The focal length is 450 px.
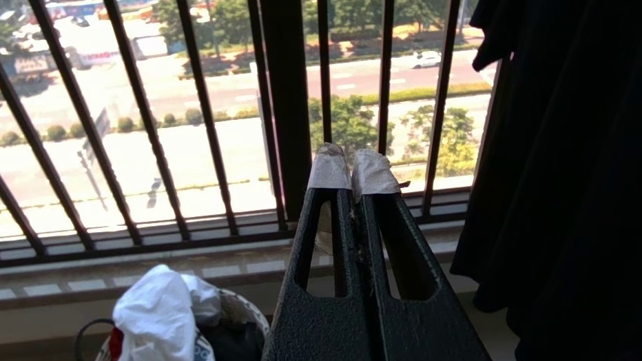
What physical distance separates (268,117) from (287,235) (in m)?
0.329

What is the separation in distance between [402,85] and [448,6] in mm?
183

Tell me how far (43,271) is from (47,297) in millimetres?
69

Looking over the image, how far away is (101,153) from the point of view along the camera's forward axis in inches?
37.54

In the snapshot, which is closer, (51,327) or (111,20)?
(111,20)

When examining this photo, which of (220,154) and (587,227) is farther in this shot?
(220,154)

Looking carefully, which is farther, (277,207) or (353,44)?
(277,207)

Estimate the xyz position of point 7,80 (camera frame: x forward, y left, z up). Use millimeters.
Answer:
(845, 608, 193)

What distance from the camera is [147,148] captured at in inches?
39.56

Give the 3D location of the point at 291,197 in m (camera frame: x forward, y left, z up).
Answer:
(1.137, 0.078, -0.044)

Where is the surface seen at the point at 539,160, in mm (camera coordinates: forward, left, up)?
(491, -238, 22)

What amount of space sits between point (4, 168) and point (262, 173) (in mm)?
588

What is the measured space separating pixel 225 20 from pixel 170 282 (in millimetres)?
517

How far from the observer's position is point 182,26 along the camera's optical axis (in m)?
0.824

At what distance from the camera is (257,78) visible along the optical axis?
921mm

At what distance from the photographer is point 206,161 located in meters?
1.053

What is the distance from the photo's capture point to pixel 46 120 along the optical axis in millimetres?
922

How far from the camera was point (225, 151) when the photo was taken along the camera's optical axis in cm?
104.0

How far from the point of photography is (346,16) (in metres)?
0.853

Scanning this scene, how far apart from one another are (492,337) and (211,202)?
2.732 ft

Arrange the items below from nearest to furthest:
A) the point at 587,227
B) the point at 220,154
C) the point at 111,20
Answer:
the point at 587,227, the point at 111,20, the point at 220,154

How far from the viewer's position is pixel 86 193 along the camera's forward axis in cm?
107.0

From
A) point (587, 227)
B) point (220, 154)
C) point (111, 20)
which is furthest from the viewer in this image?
point (220, 154)
